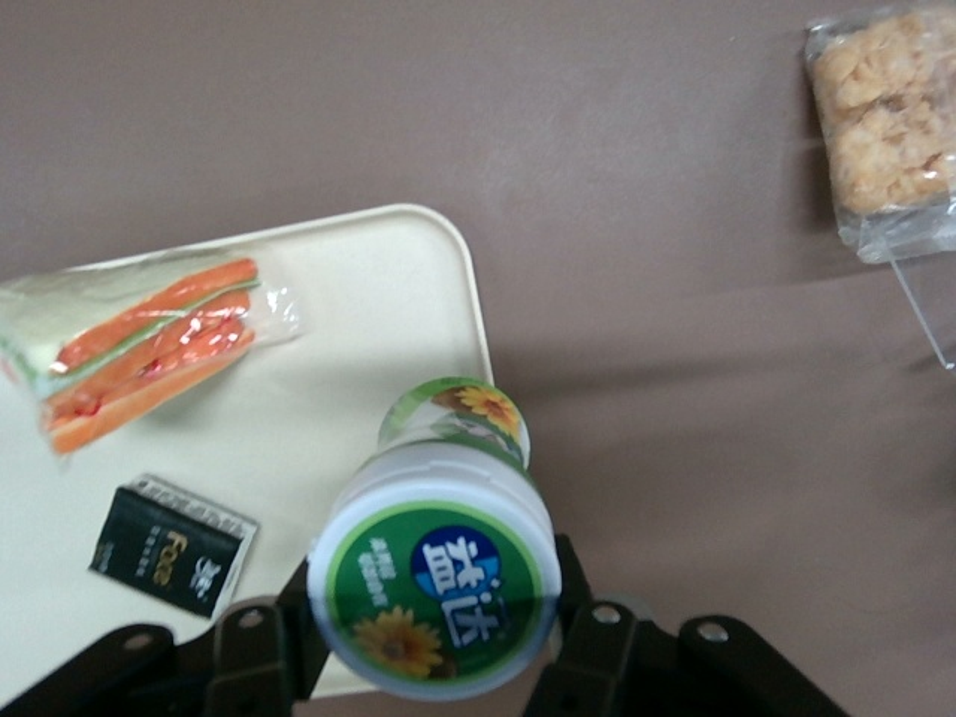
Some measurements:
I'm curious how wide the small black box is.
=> Around 2.9 in across.
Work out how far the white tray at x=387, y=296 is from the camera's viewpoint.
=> About 12.0 in from the camera.
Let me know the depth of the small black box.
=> Around 12.0 in.
